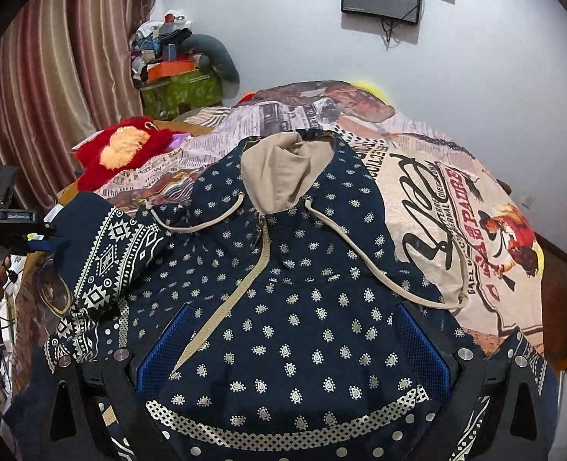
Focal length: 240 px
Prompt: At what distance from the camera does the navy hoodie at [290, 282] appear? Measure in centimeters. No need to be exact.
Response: Approx. 23 centimeters.

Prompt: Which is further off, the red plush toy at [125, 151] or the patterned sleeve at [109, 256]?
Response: The red plush toy.

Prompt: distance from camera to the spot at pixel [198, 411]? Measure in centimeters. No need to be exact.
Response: Approx. 13 centimeters.

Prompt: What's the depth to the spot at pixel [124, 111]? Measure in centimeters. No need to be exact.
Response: Approx. 122 centimeters.

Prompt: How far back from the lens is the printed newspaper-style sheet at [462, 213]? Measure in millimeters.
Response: Approx. 277 millimeters.

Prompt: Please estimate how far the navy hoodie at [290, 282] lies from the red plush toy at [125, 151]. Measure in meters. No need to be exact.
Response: Approx. 0.51 meters.

